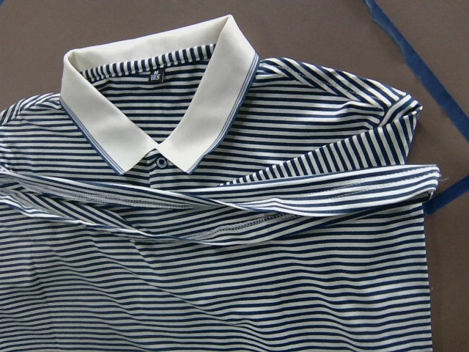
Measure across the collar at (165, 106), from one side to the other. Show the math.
True size ~ 12.1 cm
Edge pixels: (150, 35), (179, 167)
Size in pixels = sqrt((179 - 150)**2 + (167 - 35)**2) = 135 px
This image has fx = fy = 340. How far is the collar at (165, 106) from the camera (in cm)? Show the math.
Distance = focal length * true size / size in pixels = 340 * 12.1 / 135 = 30.5 cm
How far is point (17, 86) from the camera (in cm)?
34.5
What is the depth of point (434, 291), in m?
0.273
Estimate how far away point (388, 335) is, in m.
0.281
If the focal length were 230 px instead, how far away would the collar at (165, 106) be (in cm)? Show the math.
Distance = focal length * true size / size in pixels = 230 * 12.1 / 135 = 20.6 cm
